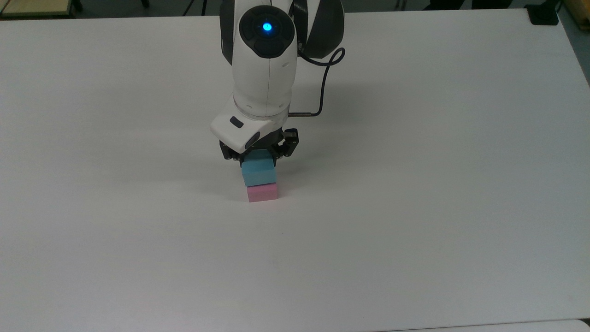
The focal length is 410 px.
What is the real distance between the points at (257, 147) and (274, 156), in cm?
9.2
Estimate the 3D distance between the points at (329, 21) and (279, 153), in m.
0.276
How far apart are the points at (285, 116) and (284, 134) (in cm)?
10.4
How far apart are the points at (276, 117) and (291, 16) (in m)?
0.142
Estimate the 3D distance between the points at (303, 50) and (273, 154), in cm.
21.7
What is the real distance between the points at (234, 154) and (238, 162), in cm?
3.3
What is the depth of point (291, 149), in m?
0.754
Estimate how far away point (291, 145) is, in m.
0.740
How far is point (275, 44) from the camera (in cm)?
49.1
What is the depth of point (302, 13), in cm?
56.5
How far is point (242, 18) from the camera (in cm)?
49.9
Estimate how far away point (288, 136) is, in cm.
72.6
